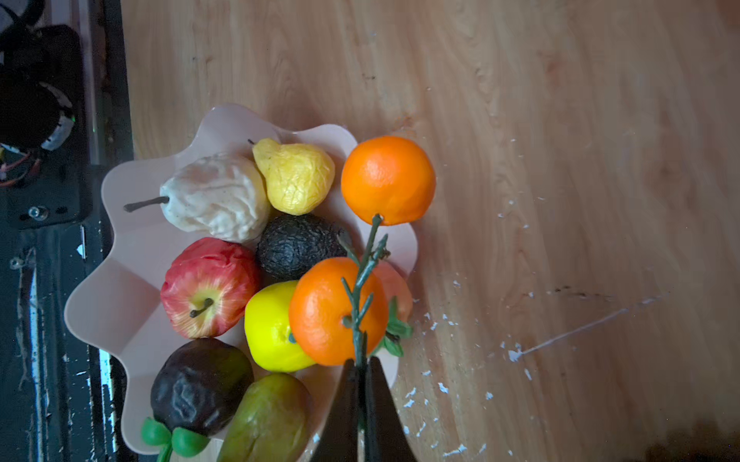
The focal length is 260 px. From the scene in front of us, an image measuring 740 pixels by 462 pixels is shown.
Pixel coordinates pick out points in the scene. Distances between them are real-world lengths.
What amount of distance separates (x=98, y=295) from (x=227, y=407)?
0.130 m

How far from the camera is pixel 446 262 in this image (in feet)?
0.866

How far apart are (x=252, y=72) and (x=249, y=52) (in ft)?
0.077

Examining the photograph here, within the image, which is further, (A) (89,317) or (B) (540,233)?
(B) (540,233)

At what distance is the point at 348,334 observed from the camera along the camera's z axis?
0.333 ft

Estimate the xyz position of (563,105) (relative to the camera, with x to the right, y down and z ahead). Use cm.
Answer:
(22.3, -12.1, 28.6)

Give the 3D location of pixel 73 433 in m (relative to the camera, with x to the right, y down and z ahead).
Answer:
(-0.269, 0.186, 0.243)

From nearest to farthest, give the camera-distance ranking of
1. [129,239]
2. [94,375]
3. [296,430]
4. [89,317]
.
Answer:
[296,430] → [89,317] → [129,239] → [94,375]

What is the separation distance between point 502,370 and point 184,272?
28.9 centimetres

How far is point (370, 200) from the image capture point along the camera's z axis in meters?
0.113

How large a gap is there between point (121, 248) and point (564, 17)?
0.498 meters

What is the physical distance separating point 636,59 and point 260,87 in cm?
42.2

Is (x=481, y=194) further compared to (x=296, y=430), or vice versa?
(x=481, y=194)

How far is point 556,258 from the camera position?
26.6cm

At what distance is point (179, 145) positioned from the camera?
273mm

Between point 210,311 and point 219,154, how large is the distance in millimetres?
108

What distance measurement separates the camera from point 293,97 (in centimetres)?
28.2

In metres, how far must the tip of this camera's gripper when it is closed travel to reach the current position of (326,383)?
0.137

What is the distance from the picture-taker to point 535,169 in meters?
0.277

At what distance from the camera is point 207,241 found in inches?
8.22

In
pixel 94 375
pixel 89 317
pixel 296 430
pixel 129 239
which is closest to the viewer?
pixel 296 430

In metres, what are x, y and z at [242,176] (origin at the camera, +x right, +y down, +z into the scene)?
(-0.084, -0.030, 0.184)

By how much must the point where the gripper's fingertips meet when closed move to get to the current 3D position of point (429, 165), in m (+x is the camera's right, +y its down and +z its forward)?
(0.030, -0.074, 0.018)

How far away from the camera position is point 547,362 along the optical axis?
0.254 metres

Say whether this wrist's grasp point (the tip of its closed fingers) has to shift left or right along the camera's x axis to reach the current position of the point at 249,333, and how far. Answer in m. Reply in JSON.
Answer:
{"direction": "left", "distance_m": 0.074}

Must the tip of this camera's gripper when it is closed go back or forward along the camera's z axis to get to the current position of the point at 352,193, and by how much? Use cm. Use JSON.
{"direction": "forward", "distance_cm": 2.4}

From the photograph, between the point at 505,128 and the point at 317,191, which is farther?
the point at 505,128
